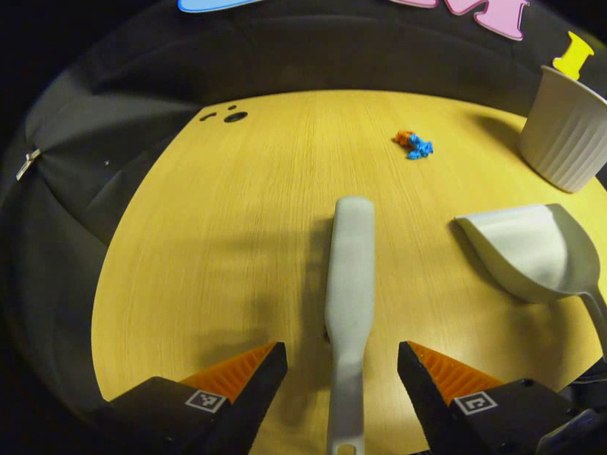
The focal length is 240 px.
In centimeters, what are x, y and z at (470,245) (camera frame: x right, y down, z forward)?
(18.6, 2.0, 21.5)

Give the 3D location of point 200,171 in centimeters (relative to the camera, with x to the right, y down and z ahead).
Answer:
(-16.4, -10.0, 33.8)

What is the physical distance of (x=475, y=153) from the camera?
31.3cm

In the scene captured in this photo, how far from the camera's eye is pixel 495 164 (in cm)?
29.4

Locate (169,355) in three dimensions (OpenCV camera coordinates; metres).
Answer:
(-0.145, 0.141, 0.179)

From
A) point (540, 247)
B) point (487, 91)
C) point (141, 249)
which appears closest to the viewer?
point (540, 247)

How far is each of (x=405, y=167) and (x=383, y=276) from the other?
0.612 feet

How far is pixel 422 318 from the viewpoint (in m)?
0.179

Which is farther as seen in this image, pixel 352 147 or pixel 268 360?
pixel 352 147

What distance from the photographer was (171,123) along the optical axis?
1.693 feet

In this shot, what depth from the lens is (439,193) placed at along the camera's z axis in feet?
0.867

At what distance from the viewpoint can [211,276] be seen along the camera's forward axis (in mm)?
229

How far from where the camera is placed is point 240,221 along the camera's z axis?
10.52 inches

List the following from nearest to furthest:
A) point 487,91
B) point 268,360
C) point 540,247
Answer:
point 268,360, point 540,247, point 487,91

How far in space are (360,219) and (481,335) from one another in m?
0.177

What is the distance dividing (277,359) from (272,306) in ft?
0.264

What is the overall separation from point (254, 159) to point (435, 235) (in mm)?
273

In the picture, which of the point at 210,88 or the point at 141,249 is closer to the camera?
the point at 141,249

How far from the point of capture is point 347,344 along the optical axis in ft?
0.413

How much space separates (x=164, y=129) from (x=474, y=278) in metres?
0.745

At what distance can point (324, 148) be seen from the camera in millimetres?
334

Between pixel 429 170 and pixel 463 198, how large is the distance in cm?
6.8
